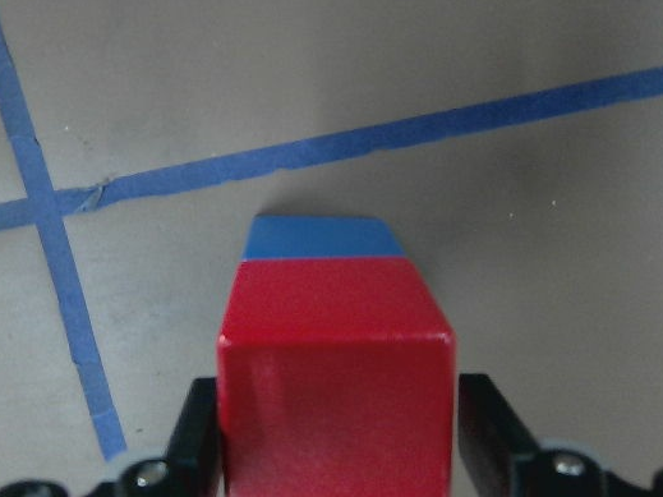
gripper tip distance to the red block at (336, 346) (mm): 48
